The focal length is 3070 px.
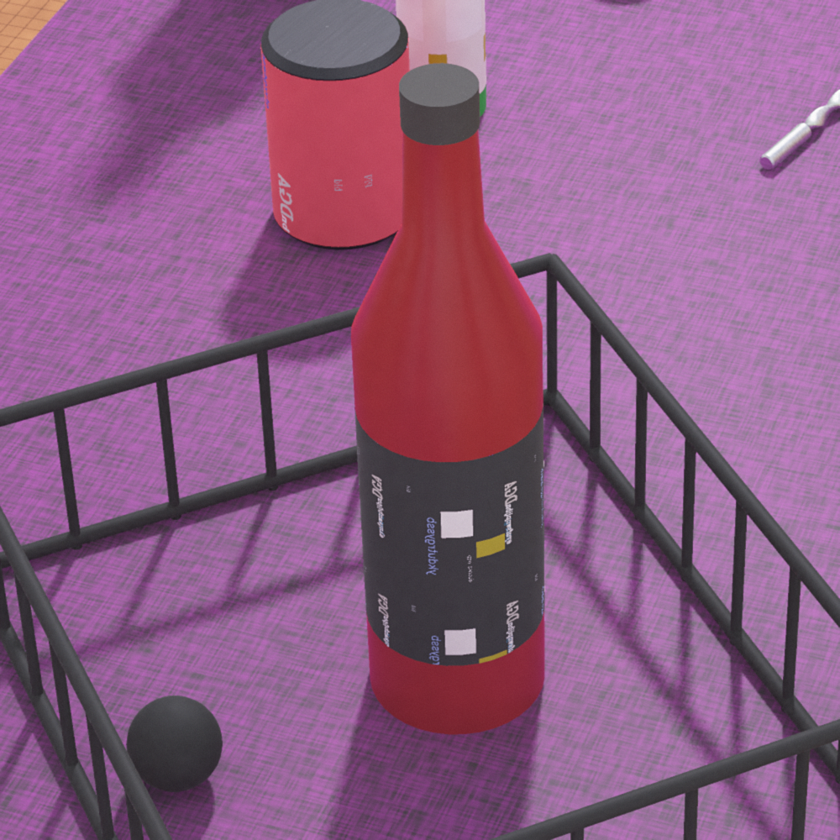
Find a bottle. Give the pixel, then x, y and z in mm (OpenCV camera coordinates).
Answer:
(449, 438), at (12, 7, 1201)

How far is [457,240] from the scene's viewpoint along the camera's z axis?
46.03 inches

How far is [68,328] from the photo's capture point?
153.4 cm

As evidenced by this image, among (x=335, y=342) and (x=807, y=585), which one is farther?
(x=335, y=342)

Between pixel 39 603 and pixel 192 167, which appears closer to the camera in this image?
pixel 39 603

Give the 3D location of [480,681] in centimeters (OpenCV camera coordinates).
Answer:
(2.5, 10.9, 128.4)

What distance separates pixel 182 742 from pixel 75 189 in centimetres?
46.0

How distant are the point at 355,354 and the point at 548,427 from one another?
0.883ft

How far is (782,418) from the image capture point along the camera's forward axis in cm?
146.1

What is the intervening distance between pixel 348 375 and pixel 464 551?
0.903ft

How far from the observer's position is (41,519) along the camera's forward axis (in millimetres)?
1420

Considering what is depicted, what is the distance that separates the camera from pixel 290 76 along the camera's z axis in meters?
1.516

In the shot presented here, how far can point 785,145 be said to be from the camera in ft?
5.332

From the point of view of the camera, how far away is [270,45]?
5.014ft

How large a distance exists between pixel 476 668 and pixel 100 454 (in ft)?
0.863

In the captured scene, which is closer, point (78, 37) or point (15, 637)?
point (15, 637)

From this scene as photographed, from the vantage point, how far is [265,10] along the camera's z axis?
1.765 metres

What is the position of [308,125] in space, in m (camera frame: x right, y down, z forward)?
(-0.055, -0.147, 1.529)
